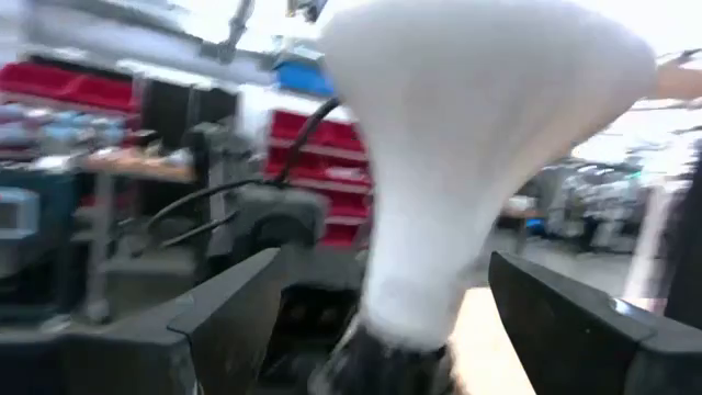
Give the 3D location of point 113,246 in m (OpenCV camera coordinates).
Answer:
(-1.503, 0.294, 2.196)

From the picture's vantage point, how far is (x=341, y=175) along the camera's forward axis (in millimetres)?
3369

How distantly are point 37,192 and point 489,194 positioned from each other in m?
2.308

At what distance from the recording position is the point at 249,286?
0.078 metres

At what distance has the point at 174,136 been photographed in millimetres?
3374

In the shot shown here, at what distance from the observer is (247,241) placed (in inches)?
10.18

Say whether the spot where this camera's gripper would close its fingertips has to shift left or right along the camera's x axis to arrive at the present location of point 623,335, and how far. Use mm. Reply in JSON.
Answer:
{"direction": "right", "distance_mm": 35}

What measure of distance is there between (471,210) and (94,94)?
400.3 centimetres

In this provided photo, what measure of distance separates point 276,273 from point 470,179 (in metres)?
0.062

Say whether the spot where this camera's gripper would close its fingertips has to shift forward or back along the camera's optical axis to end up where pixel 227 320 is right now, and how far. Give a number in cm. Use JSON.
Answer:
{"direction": "back", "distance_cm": 4.1}

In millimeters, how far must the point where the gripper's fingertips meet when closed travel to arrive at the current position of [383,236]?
9

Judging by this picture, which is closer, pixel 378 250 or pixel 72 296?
pixel 378 250

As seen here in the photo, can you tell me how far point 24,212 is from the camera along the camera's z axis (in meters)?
1.696

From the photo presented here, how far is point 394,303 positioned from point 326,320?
102mm

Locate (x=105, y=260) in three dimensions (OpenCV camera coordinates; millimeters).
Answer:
(-1427, 353, 2019)

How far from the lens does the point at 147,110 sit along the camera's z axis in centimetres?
333.2

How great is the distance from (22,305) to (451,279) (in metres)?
2.471

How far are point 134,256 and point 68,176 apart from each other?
666 millimetres

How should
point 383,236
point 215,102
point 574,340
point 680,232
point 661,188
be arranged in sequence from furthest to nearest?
point 215,102, point 680,232, point 661,188, point 383,236, point 574,340

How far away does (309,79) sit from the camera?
321.0 centimetres

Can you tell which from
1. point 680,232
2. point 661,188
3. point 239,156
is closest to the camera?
point 239,156

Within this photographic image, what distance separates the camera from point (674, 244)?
1039mm

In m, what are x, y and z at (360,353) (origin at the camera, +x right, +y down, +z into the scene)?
(0.002, 0.050, 0.114)

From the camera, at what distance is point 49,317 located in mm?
1834

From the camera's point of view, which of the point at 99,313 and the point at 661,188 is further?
the point at 99,313

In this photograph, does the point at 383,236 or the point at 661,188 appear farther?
the point at 661,188

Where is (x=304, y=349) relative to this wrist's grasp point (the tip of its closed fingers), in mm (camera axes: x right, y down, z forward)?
(-36, 61, 78)
